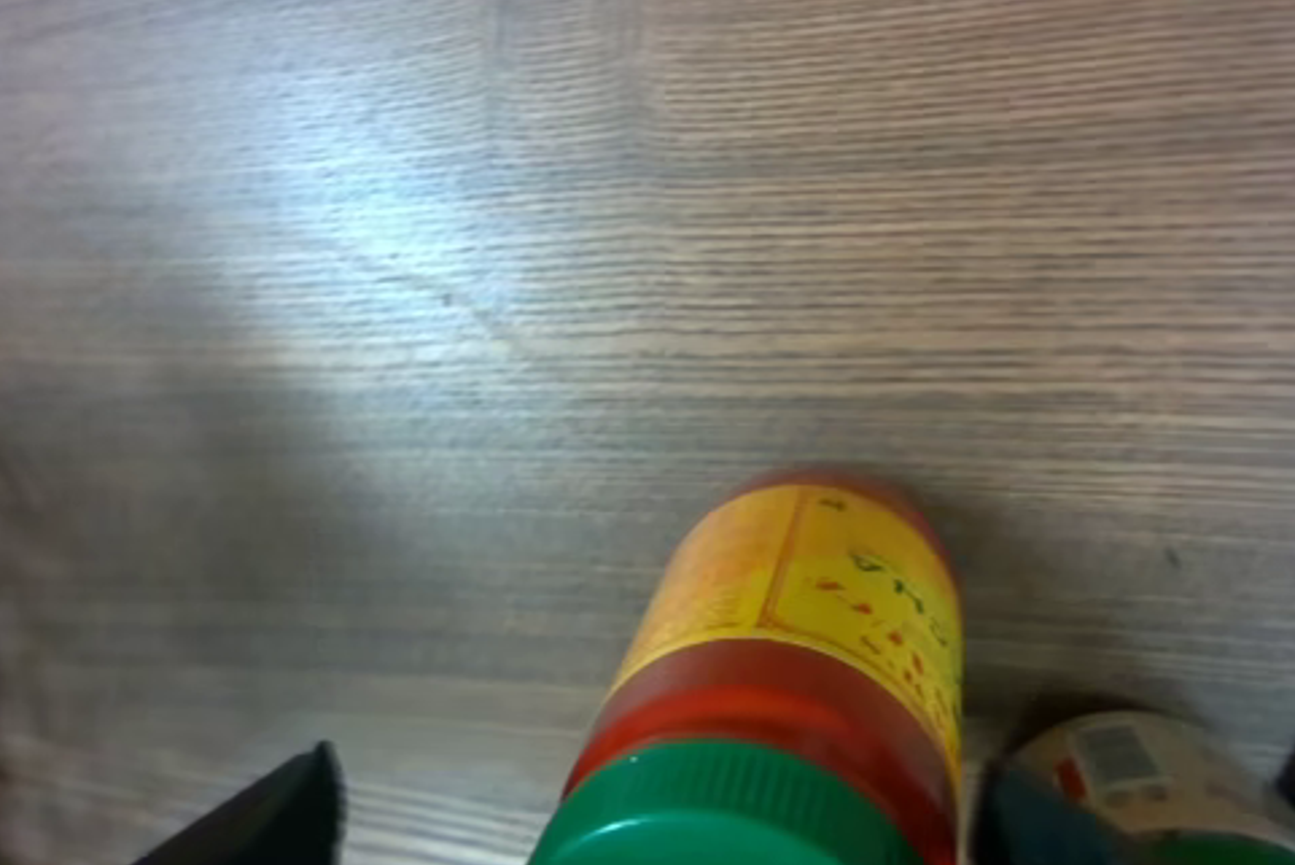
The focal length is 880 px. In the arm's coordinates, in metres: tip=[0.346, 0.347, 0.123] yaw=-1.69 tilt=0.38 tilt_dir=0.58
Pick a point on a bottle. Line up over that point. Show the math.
Bottle: pixel (752, 834)
Where the gripper would land: (655, 797)
Gap right in the picture: about 0.012 m
Gap up in the picture: about 0.002 m
Picture right, in the arm's axes = (cos(yaw), sin(yaw)) = (cos(-1.69), sin(-1.69)) = (-0.119, -0.993)
Picture up, in the arm's axes = (-sin(yaw), cos(yaw)) = (0.993, -0.119)
Move = gap right * picture right + gap up * picture up = 0.012 * (-0.119, -0.993) + 0.002 * (0.993, -0.119) = (0.001, -0.012) m
Target = tip + move = (0.346, 0.347) + (0.001, -0.012) = (0.347, 0.335) m
Length of the move = sqrt(0.001^2 + (-0.012)^2) = 0.012 m
Lined up before the move (within 0.02 m)? 0.012 < 0.02, so yes
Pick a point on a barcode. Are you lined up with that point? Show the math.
Barcode: pixel (1115, 761)
Where the gripper would land: (655, 797)
Gap right in the picture: about 0.074 m
Gap up in the picture: about -0.036 m, after correcting for the viewing angle (in raw pixels, the point is above the landing spot)
Picture right, in the arm's axes = (cos(yaw), sin(yaw)) = (cos(-1.69), sin(-1.69)) = (-0.119, -0.993)
Picture up, in the arm's axes = (-sin(yaw), cos(yaw)) = (0.993, -0.119)
Move = gap right * picture right + gap up * picture up = 0.074 * (-0.119, -0.993) + (-0.036) * (0.993, -0.119) = (-0.045, -0.069) m
Target = tip + move = (0.346, 0.347) + (-0.045, -0.069) = (0.301, 0.278) m
Length of the move = sqrt((-0.045)^2 + (-0.069)^2) = 0.082 m
Lined up (within 0.02 m)? 0.082 >= 0.02, so no
